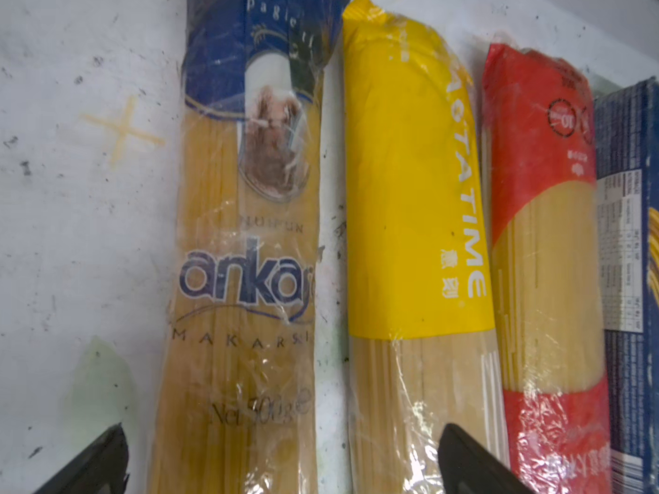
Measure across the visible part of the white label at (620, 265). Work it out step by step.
Physical size ≈ 9.8 cm
Opposite edges: (619, 172), (621, 330)
Size in the image = √((621 - 619)² + (330 - 172)²) = 158 px
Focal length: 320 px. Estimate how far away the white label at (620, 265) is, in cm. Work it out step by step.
Distance from the camera = focal length × physical size / size in the image = 320 × 9.8 / 158 = 19.8 cm
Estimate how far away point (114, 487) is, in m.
0.087
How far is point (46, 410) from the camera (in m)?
0.120
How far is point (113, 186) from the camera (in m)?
0.131
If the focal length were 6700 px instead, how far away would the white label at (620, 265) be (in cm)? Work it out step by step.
Distance from the camera = focal length × physical size / size in the image = 6700 × 9.8 / 158 = 415.6 cm
